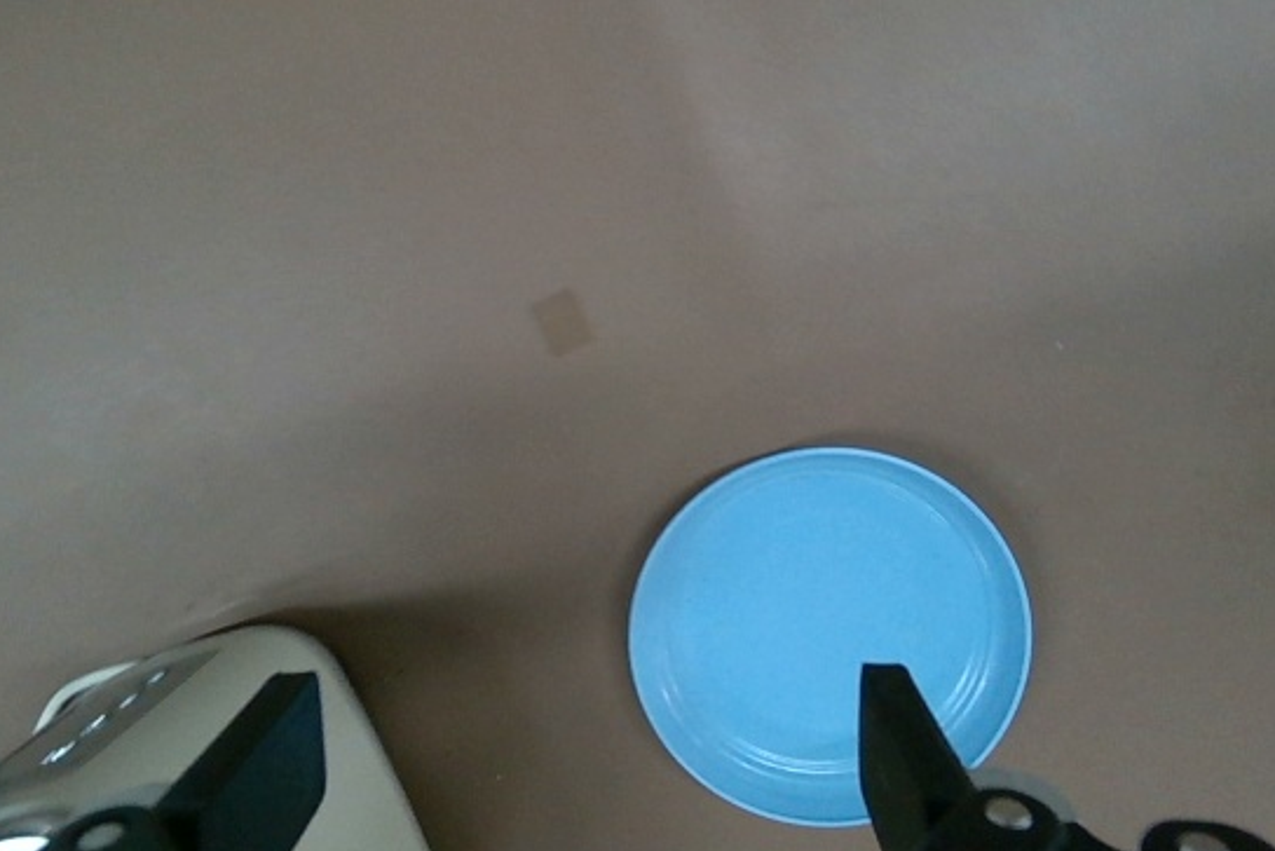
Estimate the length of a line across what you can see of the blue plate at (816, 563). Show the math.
Actual size ≈ 19.9 cm
Edge pixels: (653, 721), (1003, 542)
Size in the image = √((1003 − 653)² + (721 − 542)²) = 393 px
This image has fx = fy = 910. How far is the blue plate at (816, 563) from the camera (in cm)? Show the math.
Distance = focal length × actual size / size in the image = 910 × 19.9 / 393 = 46.1 cm
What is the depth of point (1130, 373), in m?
0.45
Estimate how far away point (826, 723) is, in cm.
47.3
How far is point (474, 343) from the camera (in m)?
0.47
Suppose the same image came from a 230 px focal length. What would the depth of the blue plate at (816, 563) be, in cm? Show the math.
Distance = focal length × actual size / size in the image = 230 × 19.9 / 393 = 11.6 cm
